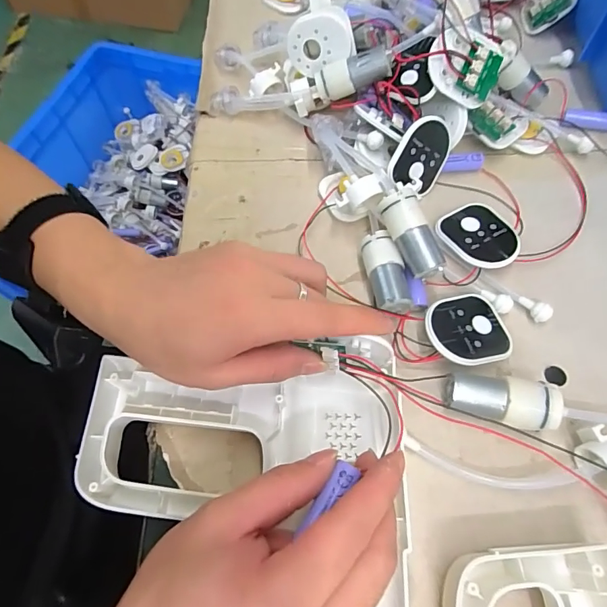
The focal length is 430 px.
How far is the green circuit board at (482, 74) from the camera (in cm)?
33.1
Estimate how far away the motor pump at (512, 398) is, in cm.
26.1
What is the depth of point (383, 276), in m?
0.292
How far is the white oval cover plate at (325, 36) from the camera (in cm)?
35.6
